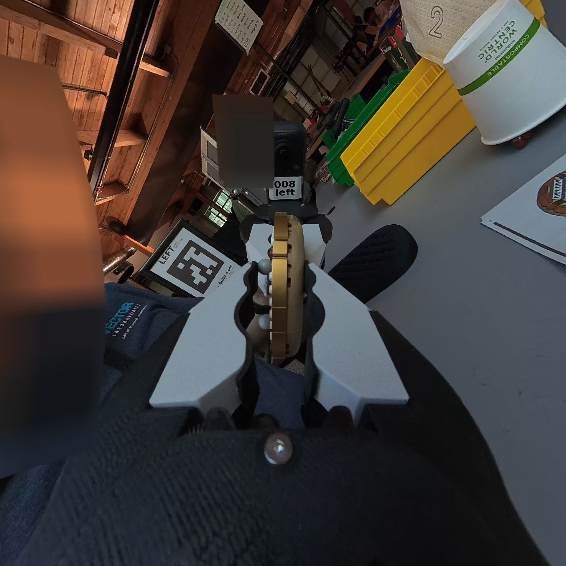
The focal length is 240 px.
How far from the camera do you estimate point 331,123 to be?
4.247 ft

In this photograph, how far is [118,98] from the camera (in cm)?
316.5

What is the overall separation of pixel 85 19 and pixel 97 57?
44.7cm

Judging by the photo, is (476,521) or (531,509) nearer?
(476,521)

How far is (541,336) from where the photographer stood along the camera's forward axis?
0.164 metres

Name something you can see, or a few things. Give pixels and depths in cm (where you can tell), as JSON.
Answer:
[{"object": "numbered paper bag", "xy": [429, 31], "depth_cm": 40.0}, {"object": "green bin", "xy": [352, 135]}, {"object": "disc", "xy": [286, 291], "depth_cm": 12.5}, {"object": "white paper cup", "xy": [514, 86], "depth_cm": 24.0}]

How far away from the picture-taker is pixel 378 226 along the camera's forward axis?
1.456ft

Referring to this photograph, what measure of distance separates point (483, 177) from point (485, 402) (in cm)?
27.3

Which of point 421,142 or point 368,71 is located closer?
point 421,142

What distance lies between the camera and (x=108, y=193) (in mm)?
4758

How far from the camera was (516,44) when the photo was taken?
0.225 meters

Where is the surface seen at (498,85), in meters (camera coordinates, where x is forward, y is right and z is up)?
(0.245, 0.222, 0.204)

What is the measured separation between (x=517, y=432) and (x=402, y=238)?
0.783ft

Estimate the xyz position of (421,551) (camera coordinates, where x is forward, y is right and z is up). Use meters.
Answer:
(0.038, 0.022, -0.043)

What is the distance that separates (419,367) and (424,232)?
0.315 m

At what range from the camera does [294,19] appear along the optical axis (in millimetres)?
4933

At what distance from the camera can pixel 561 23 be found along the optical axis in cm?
34.3
